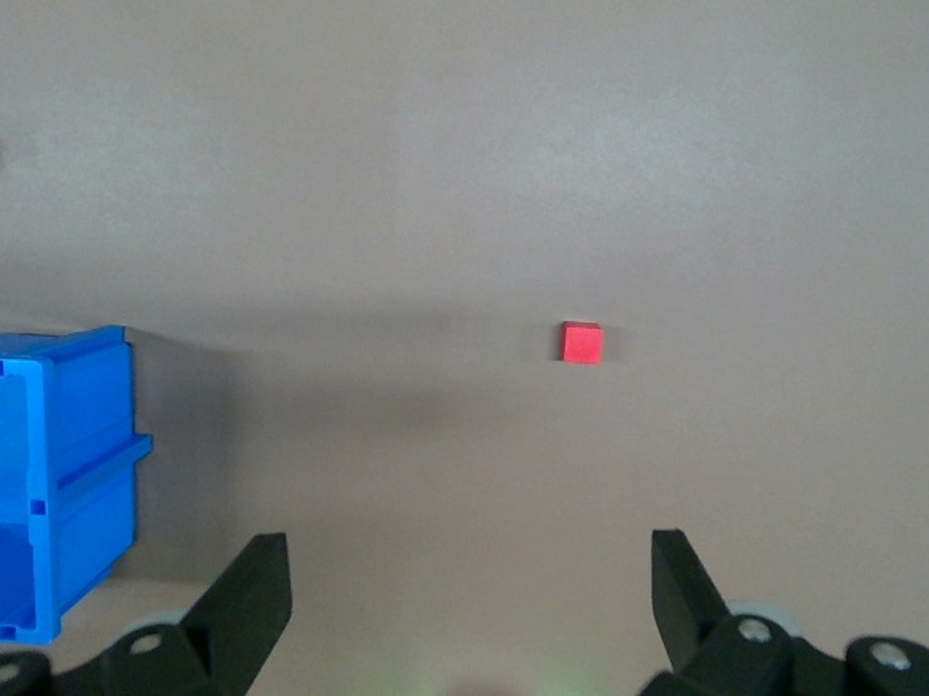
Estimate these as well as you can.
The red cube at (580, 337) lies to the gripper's right.
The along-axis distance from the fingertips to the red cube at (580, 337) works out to 17.1in.
